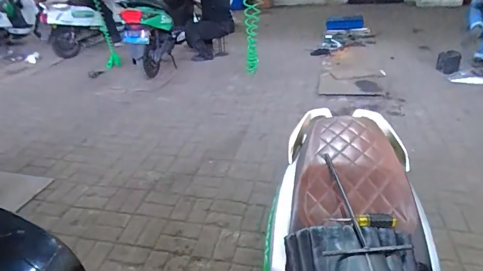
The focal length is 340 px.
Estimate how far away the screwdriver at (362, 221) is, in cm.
77.9
